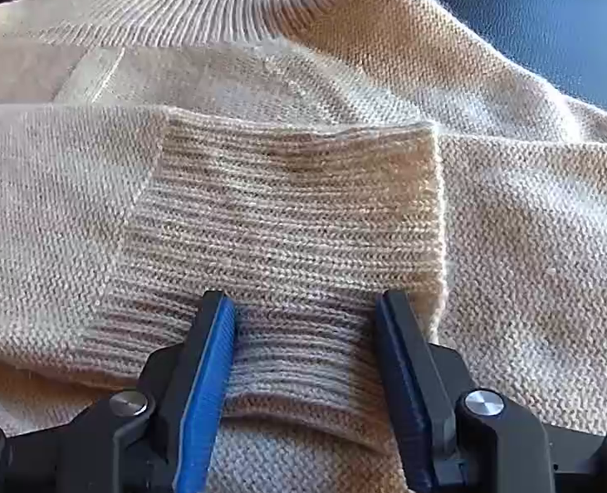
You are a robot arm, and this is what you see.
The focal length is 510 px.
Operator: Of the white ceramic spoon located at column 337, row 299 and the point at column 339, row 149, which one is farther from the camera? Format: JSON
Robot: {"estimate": null}
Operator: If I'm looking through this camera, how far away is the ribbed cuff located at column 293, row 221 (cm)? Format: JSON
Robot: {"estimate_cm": 13.6}
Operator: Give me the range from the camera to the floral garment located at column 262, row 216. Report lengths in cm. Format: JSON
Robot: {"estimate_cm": null}
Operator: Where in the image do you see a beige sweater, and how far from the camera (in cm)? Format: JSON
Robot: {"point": [558, 252], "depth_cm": 12.3}
